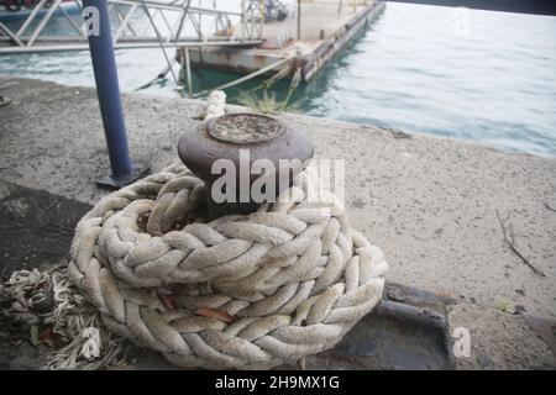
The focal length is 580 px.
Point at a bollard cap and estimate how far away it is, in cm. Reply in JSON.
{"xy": [244, 146], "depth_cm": 164.5}
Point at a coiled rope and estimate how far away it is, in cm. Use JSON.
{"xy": [224, 273], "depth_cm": 168.7}
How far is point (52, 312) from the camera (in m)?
1.912
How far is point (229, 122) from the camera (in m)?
1.782
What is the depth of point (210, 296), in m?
1.804
